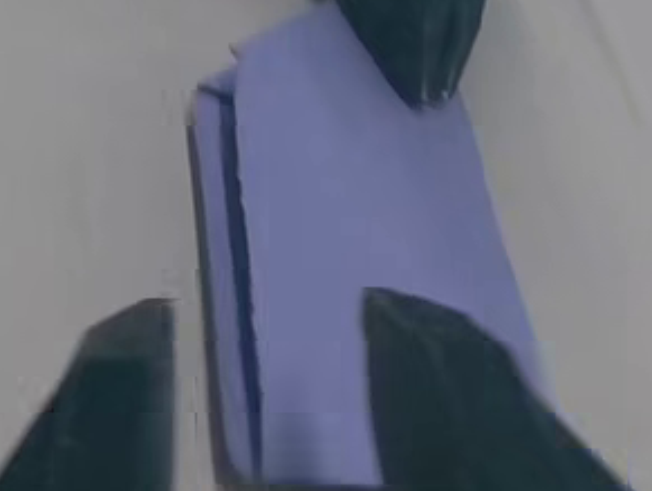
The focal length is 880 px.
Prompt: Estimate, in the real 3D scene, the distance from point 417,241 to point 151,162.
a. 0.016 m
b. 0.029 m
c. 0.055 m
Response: c. 0.055 m

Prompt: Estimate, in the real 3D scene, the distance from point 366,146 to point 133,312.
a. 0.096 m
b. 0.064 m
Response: a. 0.096 m

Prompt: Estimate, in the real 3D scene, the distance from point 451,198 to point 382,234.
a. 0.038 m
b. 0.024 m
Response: b. 0.024 m

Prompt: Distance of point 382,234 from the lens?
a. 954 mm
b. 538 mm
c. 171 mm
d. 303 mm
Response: c. 171 mm

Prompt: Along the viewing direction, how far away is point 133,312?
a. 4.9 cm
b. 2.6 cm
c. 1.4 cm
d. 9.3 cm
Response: d. 9.3 cm

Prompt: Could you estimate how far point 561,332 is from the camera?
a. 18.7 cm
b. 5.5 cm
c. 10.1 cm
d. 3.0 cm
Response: a. 18.7 cm

